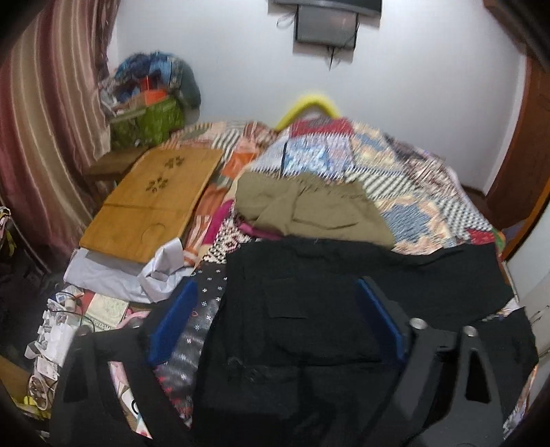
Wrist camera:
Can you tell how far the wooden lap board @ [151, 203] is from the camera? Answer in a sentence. The depth is 508 mm.
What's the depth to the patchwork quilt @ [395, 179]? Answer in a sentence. The patchwork quilt @ [395, 179] sits about 535 mm away.
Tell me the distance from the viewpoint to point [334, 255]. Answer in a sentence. The camera is 311 mm from point [334, 255].
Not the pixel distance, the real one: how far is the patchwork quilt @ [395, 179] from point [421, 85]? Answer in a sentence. The distance is about 1277 mm.
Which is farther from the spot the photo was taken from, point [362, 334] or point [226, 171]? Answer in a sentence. It would be point [226, 171].
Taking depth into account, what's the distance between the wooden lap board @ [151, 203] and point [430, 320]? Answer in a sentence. It's about 658 mm.
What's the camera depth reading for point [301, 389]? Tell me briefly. 162 mm, roughly.
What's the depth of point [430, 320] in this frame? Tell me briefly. 207 mm from the camera.
